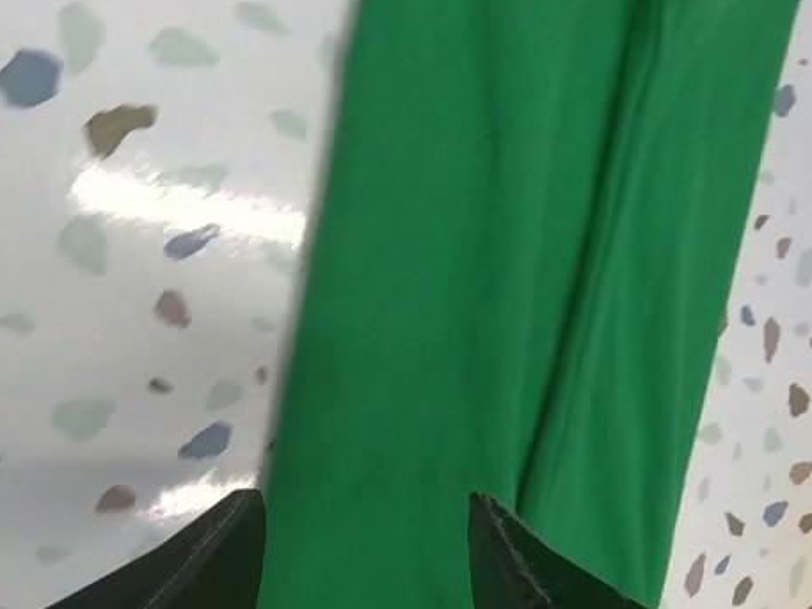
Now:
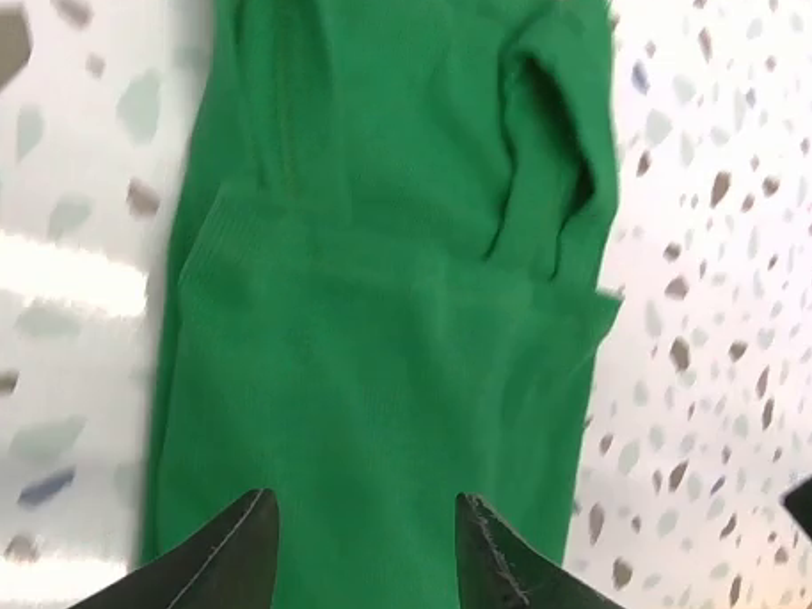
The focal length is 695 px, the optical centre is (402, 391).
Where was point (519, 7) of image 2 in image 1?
out of view
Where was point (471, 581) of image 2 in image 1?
on the gripper
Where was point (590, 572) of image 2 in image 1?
[764, 395]
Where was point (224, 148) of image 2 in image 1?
out of view
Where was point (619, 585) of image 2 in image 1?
[795, 412]
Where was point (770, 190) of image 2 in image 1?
out of view
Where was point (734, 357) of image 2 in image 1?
out of view
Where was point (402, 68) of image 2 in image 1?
out of view
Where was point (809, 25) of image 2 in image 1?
out of view
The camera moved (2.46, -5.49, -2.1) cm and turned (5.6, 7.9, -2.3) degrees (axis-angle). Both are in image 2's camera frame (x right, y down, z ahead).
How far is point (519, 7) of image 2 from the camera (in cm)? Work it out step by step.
Same point in image 1: out of view, so can't triangulate
Estimated depth ~ 29.0 cm
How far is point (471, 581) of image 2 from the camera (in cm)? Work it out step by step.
Same point in image 1: it moves with the camera, so can't triangulate
Estimated depth ~ 11.2 cm
